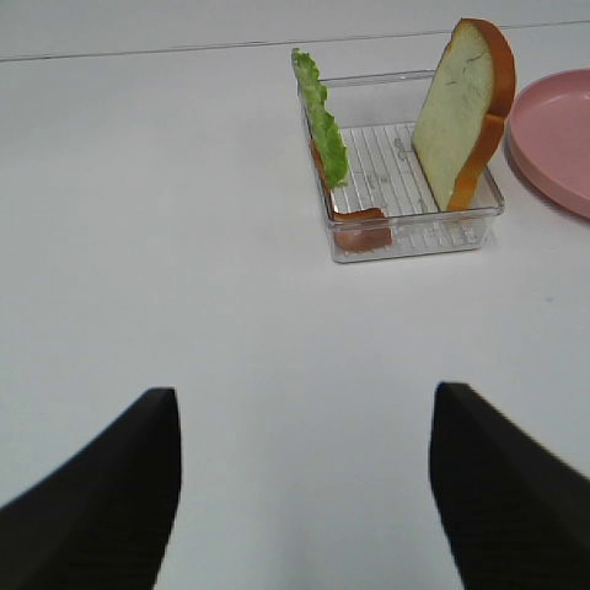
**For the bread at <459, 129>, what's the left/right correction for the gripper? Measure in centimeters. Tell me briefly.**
12.7 centimeters to the right or so.

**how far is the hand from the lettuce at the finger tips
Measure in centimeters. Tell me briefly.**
Around 39.0 centimeters, I'd say.

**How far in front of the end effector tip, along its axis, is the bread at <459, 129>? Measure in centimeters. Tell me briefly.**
37.6 centimeters more.

